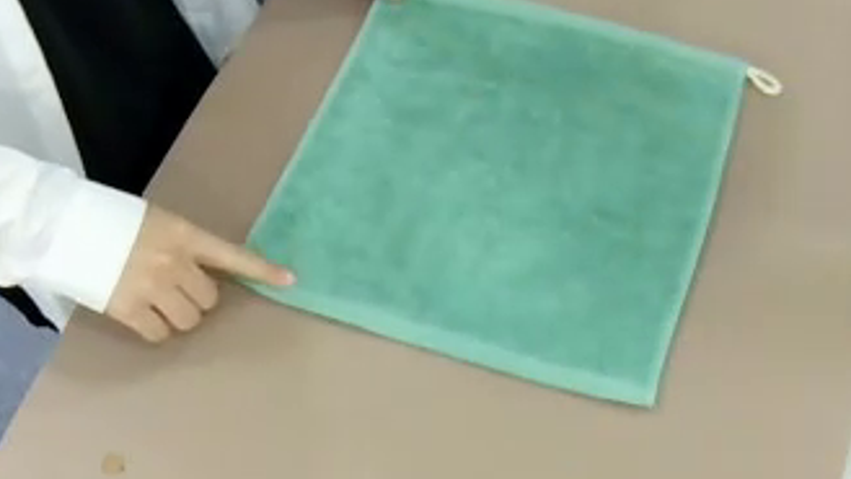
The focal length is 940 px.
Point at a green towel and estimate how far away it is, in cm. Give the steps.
Position in the image: (497, 195)
Edge pixels: (313, 122), (701, 241)
Span in the image = sqrt((701 - 313)^2 + (241 - 122)^2) = 406 px
Physical span ≈ 33.6 cm
Depth = focal length * physical span / span in the image = 940 * 33.6 / 406 = 77.8 cm
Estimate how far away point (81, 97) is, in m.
0.73
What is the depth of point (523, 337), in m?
0.68
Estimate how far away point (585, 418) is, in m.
0.64
